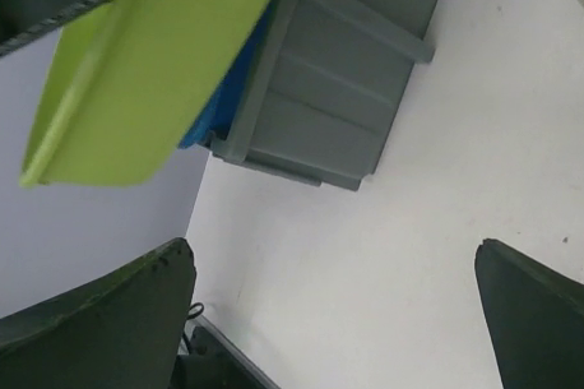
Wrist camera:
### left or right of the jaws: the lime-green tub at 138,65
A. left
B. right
A

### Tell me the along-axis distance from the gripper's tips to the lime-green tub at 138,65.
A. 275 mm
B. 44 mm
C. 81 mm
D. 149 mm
D

